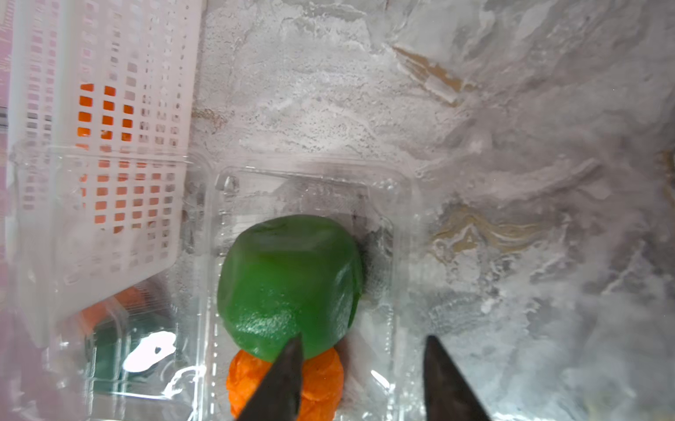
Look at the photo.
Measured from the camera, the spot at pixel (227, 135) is 27 centimetres away.
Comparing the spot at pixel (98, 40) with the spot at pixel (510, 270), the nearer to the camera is the spot at pixel (510, 270).
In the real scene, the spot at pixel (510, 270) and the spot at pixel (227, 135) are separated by 24 centimetres, point to point.
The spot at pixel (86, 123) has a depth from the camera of 22 centimetres.
